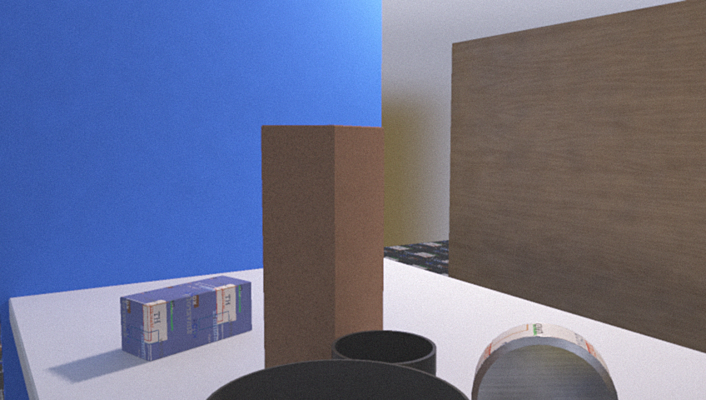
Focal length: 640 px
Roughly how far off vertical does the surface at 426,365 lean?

0°

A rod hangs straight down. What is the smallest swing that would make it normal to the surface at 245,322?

90°

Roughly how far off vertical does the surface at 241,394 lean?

0°

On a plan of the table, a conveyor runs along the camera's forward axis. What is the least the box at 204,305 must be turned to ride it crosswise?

50°

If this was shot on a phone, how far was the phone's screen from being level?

84°

